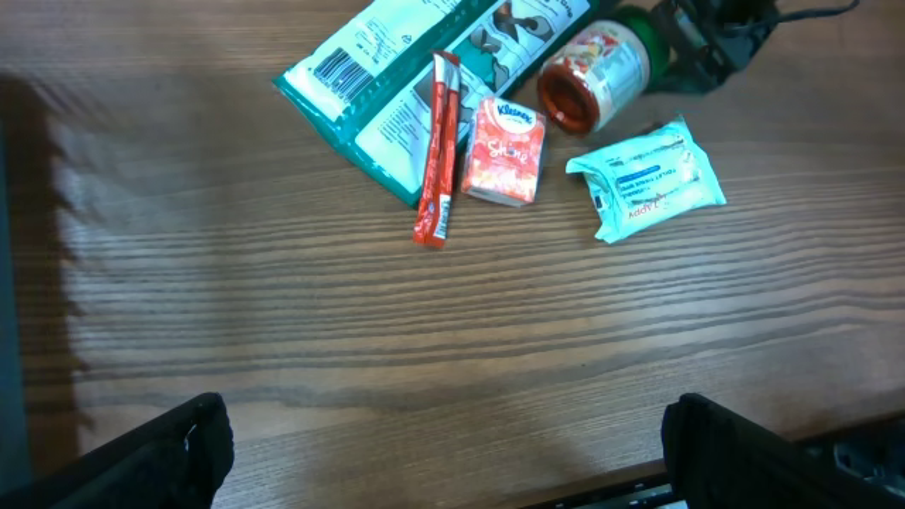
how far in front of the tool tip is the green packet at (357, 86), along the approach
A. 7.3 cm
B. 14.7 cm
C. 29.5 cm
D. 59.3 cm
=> C. 29.5 cm
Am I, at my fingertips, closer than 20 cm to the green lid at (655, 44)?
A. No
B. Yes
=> A. No
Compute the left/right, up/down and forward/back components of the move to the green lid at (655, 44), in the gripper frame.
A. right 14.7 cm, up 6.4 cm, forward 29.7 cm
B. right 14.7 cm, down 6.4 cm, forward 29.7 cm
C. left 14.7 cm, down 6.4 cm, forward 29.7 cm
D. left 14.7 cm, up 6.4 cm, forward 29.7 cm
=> A. right 14.7 cm, up 6.4 cm, forward 29.7 cm
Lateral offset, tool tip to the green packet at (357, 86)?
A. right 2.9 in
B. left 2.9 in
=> B. left 2.9 in
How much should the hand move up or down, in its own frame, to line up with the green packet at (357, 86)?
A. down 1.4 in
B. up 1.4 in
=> B. up 1.4 in
